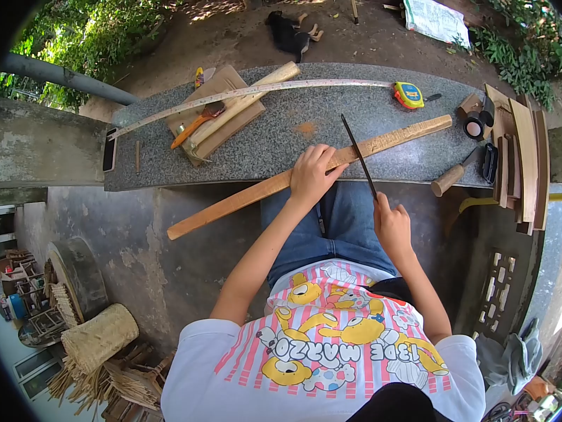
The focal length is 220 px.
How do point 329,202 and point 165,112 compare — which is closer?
point 165,112

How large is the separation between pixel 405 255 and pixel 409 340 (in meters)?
0.185

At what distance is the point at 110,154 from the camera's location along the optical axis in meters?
0.557

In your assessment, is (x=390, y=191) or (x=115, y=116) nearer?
(x=115, y=116)

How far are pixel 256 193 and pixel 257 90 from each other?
0.228 metres

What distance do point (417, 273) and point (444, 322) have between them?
141 millimetres

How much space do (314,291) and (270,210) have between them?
264 millimetres

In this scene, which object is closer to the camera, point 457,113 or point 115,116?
point 457,113

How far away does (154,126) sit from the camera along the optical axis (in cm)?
52.8

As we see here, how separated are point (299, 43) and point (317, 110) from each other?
4.608 ft

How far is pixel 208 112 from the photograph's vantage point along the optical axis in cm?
42.0

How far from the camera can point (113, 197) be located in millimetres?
1288

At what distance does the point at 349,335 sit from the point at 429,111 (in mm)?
519

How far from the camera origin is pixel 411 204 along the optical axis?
3.192 feet

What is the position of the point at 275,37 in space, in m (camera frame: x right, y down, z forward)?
(-0.074, -1.415, 1.340)

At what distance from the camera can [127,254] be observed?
1.293 metres

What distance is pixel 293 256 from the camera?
0.524m

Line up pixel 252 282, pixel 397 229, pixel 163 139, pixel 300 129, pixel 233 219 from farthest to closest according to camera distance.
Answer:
pixel 233 219 → pixel 163 139 → pixel 300 129 → pixel 252 282 → pixel 397 229

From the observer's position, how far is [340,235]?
51.8 centimetres

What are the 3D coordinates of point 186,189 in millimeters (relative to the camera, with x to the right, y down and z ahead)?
(-541, -124, 1144)

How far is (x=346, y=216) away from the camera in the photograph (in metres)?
0.514

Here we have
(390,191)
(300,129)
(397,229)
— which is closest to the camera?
(397,229)

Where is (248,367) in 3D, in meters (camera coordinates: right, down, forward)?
(-0.041, 0.177, 0.196)
